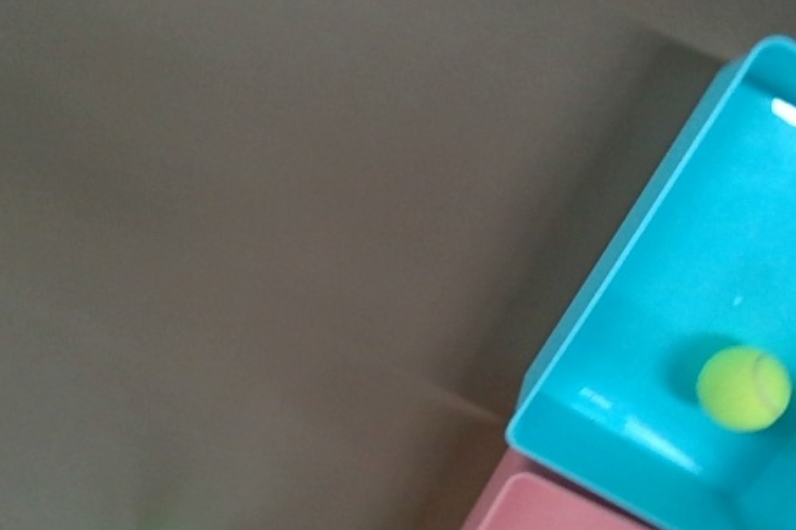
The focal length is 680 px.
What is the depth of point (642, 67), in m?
0.495
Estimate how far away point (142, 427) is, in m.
0.675
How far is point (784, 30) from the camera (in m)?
0.472
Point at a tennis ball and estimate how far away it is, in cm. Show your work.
Position in the image: (742, 381)
Edges: (712, 357), (775, 420)
Apparent size = √((775 - 712)² + (420 - 357)²) = 89 px
Physical size ≈ 6.5 cm
Distance from the camera = focal length × physical size / apparent size = 680 × 6.5 / 89 = 49.7 cm
